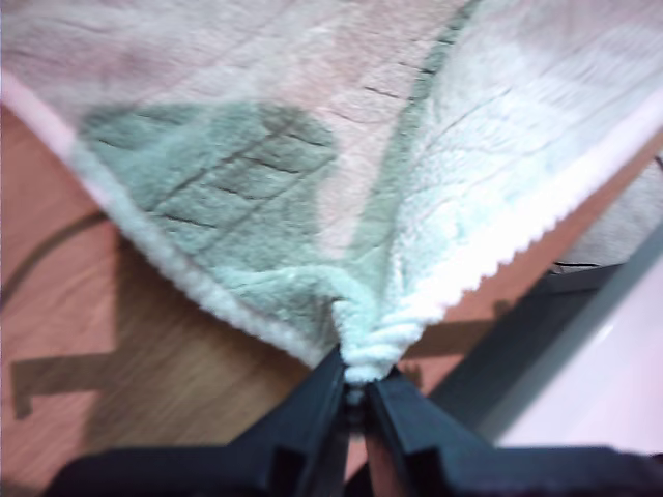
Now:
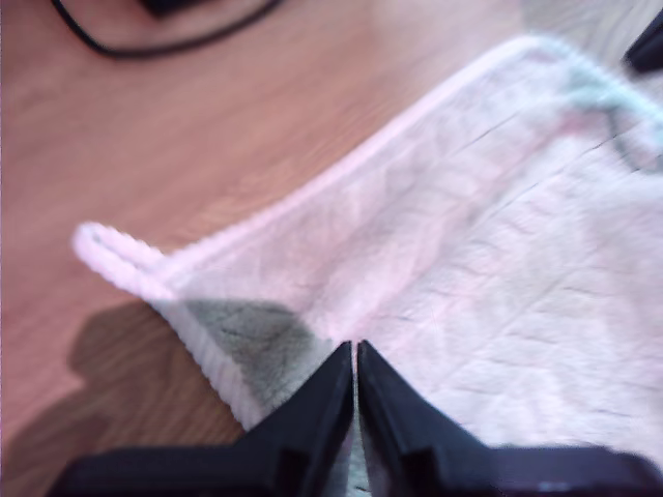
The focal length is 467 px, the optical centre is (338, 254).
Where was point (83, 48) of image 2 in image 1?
out of view
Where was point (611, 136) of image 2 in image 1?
out of view
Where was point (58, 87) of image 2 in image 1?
out of view
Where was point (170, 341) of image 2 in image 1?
out of view
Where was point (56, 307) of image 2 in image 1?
out of view
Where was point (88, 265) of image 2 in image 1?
out of view
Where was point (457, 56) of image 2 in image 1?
out of view
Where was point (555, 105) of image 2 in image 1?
out of view
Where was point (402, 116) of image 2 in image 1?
out of view
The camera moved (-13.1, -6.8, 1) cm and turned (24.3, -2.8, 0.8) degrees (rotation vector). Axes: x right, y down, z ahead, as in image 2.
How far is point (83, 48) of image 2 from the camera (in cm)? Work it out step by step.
Same point in image 1: out of view, so can't triangulate
Depth ≈ 24.9 cm
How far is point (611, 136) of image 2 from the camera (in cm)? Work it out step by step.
Same point in image 1: out of view, so can't triangulate
Depth ≈ 26.3 cm
